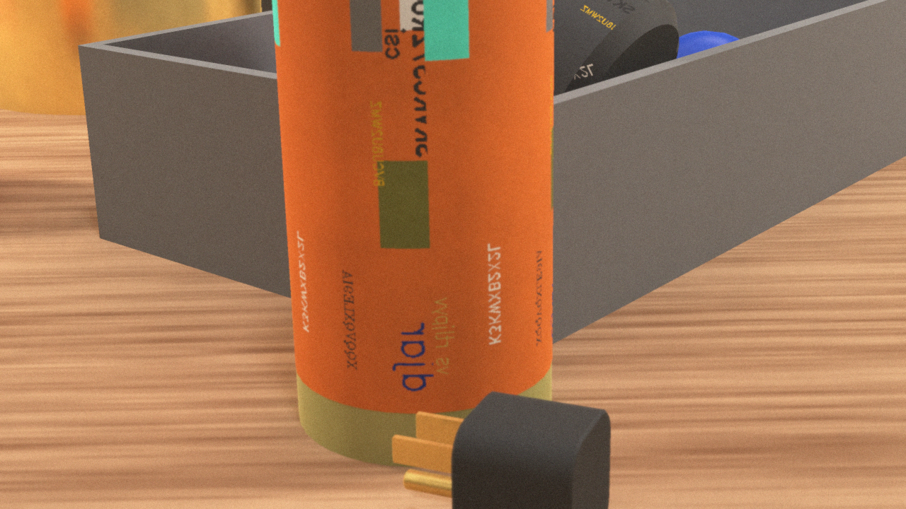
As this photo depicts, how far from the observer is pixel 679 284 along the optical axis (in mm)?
455

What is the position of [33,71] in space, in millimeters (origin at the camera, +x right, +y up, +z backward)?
(-224, 98, -711)

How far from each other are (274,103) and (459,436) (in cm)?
17.8

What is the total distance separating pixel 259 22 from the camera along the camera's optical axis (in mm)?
547

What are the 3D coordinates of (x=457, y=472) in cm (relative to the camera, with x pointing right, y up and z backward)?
(0.1, -4.7, -28.6)

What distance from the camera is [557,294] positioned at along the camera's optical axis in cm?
40.5

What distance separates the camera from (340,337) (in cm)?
33.0

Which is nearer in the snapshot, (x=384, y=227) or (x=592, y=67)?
(x=384, y=227)

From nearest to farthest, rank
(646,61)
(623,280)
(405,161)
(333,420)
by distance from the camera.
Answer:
(405,161)
(333,420)
(623,280)
(646,61)

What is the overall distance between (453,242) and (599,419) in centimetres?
5.7

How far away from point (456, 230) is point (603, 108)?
0.347 feet

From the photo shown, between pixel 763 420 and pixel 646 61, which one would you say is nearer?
pixel 763 420

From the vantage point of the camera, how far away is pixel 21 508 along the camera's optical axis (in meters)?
0.320

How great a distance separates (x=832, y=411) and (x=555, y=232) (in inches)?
3.73

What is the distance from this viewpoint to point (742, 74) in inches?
18.43

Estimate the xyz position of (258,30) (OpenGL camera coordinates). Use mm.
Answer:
(-80, 92, -548)

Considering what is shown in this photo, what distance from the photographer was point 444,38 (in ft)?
0.987

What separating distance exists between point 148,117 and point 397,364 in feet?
0.627

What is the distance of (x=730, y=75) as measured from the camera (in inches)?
18.17

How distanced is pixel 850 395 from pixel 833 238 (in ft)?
0.455

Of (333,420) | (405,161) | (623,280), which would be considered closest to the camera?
(405,161)

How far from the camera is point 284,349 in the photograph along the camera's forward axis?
408 millimetres

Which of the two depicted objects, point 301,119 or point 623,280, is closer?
point 301,119
